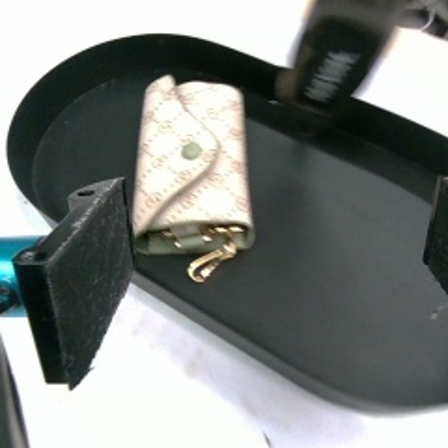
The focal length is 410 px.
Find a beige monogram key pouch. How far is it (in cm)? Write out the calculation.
Location: (191, 204)
Edge pixels: (137, 179), (247, 179)
Apparent size = 247 − 137 = 110 px
True size ≈ 5.7 cm
Distance from the camera = focal length × true size / apparent size = 410 × 5.7 / 110 = 21.2 cm
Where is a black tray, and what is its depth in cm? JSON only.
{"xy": [325, 301], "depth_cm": 20.5}
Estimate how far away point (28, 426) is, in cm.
17.5
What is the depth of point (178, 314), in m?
0.20
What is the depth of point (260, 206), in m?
0.23
